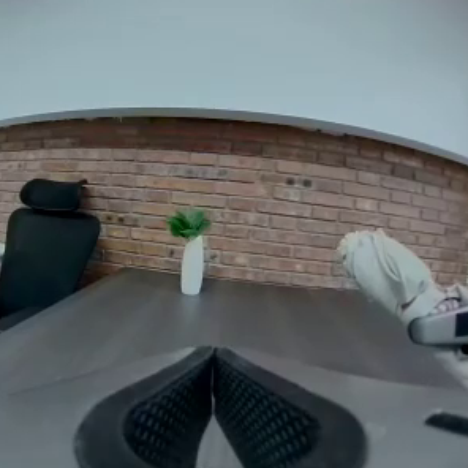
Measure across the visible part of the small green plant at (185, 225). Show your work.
Real span ≈ 13.6 cm
Edges: (168, 225), (209, 225)
Apparent span = 209 − 168 = 41 px
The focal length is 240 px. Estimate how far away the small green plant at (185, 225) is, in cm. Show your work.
Distance from the camera = focal length × real span ÷ apparent span = 240 × 13.6 ÷ 41 = 79.6 cm
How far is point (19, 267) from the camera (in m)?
0.886
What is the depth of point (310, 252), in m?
0.980
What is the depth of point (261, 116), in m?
0.849
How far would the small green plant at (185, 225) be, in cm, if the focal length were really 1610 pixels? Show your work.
Distance from the camera = focal length × real span ÷ apparent span = 1610 × 13.6 ÷ 41 = 534.0 cm
